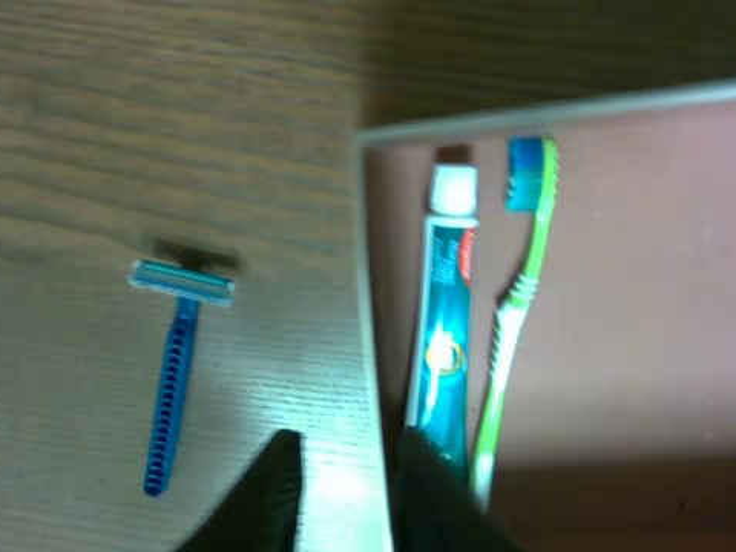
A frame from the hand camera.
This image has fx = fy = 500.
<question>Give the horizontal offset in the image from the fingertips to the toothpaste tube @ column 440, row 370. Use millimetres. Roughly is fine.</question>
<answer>right 44</answer>
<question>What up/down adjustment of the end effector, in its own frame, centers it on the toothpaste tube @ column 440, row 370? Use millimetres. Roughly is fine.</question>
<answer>down 54</answer>
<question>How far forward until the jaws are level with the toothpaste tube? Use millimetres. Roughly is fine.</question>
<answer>98</answer>
